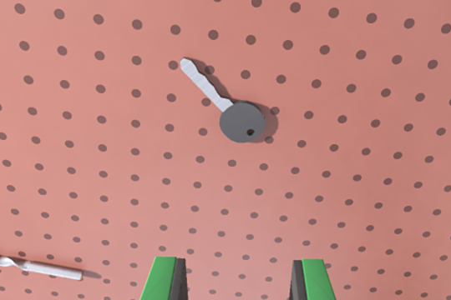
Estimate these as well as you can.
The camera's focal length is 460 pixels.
Give the lateral move that would center the gripper on the surface at (x=58, y=268). [centimeters] Format: JSON Count left as positive. Answer: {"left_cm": 11.0}
Is the drill bit seen at (x=31, y=266) sitting left or right of the fingertips? Format: JSON Answer: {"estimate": "left"}
Determine whether the gripper is lined up with the key seen at (x=232, y=112) to a tolerance of 3 centimeters. Format: JSON Answer: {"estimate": true}
what sideways move puts the gripper in line with the surface at (x=390, y=126)? [centimeters] Format: JSON Positive means left. Answer: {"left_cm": -7.3}
Along the gripper's pointing direction, how far is the fingertip plane from the drill bit seen at (x=31, y=266)? [centimeters] Format: JSON Answer: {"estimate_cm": 11.7}
